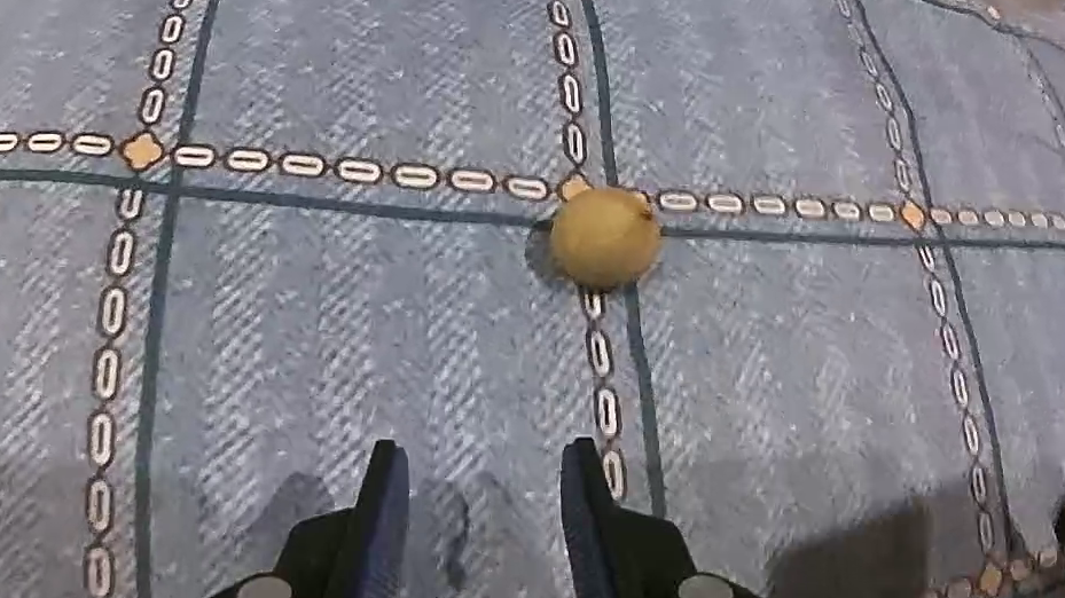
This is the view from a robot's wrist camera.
<question>How wide does the hand have to open to take the small yellow-brown fruit at [603, 238]?
A: 1.1 inches
B: 4.7 inches
C: 2.9 inches
D: 1.8 inches</question>
<answer>A</answer>
<question>Which object lies further away from the lens, the blue checked tablecloth at [320, 41] or the small yellow-brown fruit at [603, 238]?
A: the small yellow-brown fruit
B: the blue checked tablecloth</question>
<answer>B</answer>
